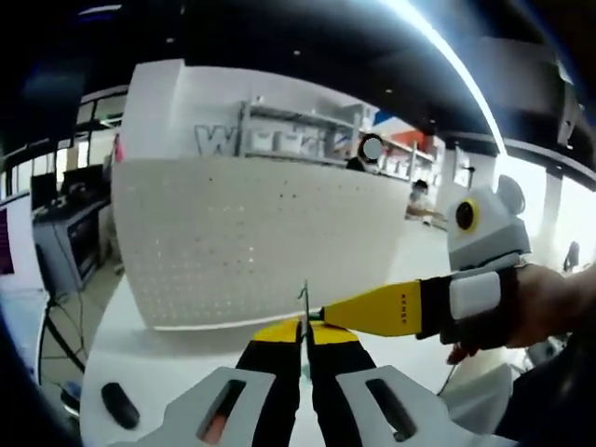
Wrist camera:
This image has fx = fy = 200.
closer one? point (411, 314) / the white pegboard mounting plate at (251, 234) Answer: point (411, 314)
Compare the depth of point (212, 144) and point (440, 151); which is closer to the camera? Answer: point (212, 144)
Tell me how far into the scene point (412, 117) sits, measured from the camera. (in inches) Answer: 128
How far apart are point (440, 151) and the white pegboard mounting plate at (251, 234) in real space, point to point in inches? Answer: 217
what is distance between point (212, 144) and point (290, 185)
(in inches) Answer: 101
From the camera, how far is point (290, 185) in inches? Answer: 14
